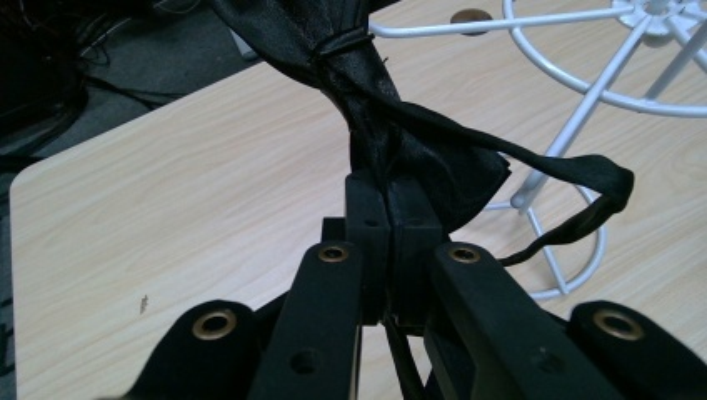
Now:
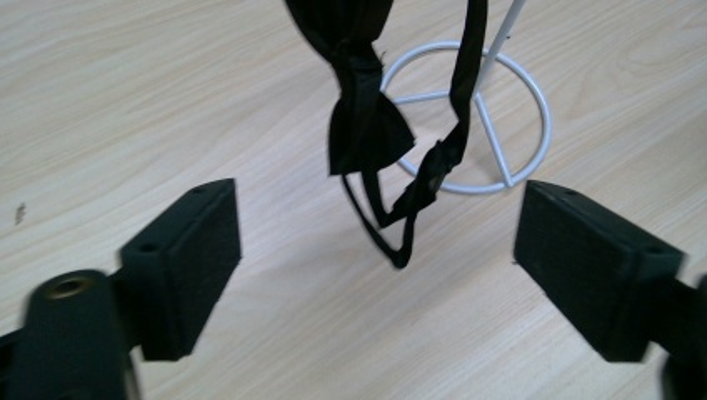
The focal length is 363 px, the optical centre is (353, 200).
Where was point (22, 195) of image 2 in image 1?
[145, 288]
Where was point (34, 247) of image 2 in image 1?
[152, 334]
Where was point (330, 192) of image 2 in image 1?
hidden
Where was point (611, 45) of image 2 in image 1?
[665, 148]
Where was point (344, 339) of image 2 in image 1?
out of view
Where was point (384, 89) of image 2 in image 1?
hidden
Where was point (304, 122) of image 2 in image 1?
hidden
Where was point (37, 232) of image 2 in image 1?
[155, 321]
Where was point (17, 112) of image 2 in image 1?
[145, 218]
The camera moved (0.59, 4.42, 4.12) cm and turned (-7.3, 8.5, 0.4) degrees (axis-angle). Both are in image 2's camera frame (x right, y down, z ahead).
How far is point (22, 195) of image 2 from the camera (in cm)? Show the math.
In image 1: (145, 288)
Lens distortion: small
With the camera's turn undone = (145, 288) rotated by (7.3, -8.5, -0.4) degrees = (73, 248)
Disparity in y = 248 - 195 = 53 px
Pixels from centre = 248 - 200 = 48 px
Depth = (focal length · move down - pixels from centre · move ahead) / disparity = (363 · 4.42 - 48 · 4.12) / 53 = (1604.46 - 197.76) / 53 = 1406.7 / 53 = 26.5 cm
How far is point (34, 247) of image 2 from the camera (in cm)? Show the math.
In image 1: (152, 334)
Lens distortion: small
With the camera's turn undone = (152, 334) rotated by (7.3, -8.5, -0.4) degrees = (86, 296)
Disparity in x = 86 - 34 = 52 px
Pixels from centre = 86 - 353 = -267 px
Depth = (focal length · move right - pixels from centre · move ahead) / disparity = (363 · 0.59 - (-267) · 4.12) / 52 = (214.17 - (-1100.04)) / 52 = 1314.21 / 52 = 25.3 cm
